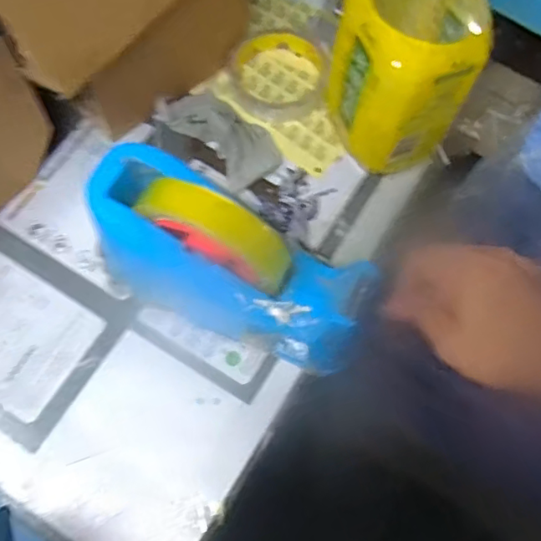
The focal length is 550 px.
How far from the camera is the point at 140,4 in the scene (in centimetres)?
38.4

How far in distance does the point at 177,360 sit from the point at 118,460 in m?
0.08

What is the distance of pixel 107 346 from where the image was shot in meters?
0.41

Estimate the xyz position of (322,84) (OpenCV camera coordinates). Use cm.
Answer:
(4.6, -16.4, 49.1)

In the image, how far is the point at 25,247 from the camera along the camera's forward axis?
431mm

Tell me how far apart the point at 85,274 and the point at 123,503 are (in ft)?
0.56

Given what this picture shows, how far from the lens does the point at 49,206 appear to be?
17.58 inches

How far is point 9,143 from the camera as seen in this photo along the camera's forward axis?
1.329 feet

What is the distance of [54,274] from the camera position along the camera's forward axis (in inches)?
16.64

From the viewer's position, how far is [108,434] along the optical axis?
0.39m

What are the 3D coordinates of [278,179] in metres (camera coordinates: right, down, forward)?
(0.006, -0.077, 0.466)

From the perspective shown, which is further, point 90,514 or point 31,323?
point 31,323

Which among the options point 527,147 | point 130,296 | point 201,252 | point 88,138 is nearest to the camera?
point 201,252

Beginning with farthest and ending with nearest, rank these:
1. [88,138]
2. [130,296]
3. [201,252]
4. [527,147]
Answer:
[88,138] > [130,296] > [527,147] > [201,252]

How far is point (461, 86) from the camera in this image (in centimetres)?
38.4

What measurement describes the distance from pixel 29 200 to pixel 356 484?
377mm

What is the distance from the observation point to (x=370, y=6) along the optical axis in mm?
353

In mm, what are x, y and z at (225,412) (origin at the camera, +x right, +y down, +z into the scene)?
(-33, 104, 393)

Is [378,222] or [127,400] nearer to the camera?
[127,400]

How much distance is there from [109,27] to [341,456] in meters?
0.40

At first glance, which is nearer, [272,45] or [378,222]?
[378,222]

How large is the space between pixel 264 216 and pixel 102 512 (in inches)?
9.82

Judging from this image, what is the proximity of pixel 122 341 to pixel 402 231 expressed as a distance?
0.24 m
